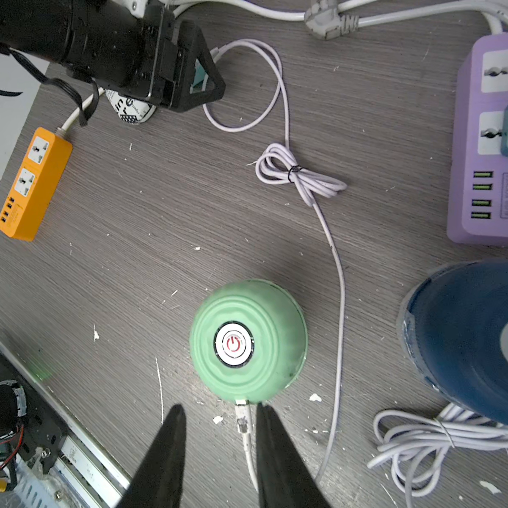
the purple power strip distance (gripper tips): 0.264 m
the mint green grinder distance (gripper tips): 0.099 m
